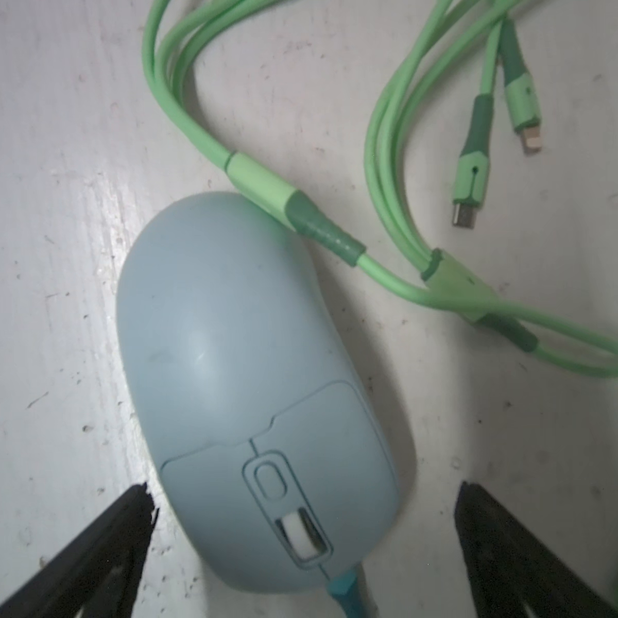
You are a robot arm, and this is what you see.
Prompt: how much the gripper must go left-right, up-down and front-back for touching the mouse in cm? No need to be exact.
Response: 1 centimeter to the left, 3 centimeters up, 1 centimeter back

